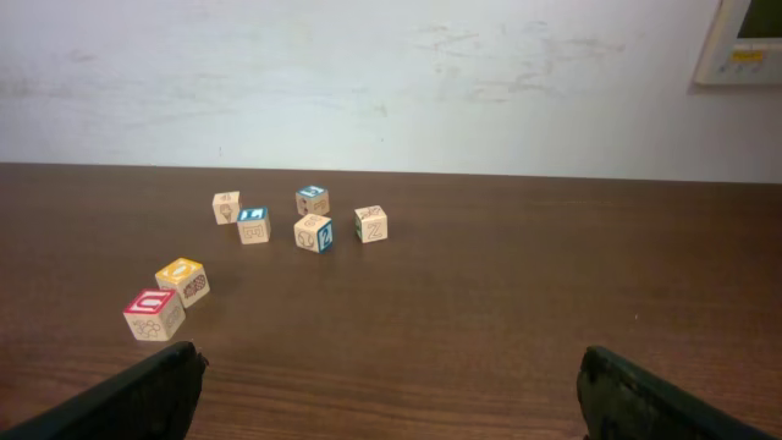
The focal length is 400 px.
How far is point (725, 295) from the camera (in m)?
0.368
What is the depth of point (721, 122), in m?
0.540
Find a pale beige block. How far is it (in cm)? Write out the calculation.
Position in the image: (370, 215)
Edge pixels: (368, 207), (374, 240)
Apparent span = √((374 − 368)² + (240 − 207)²) = 34 px
Real span ≈ 3.9 cm
Distance from the camera = focal length × real span ÷ apparent span = 400 × 3.9 ÷ 34 = 45.9 cm
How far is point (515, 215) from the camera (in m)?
0.506
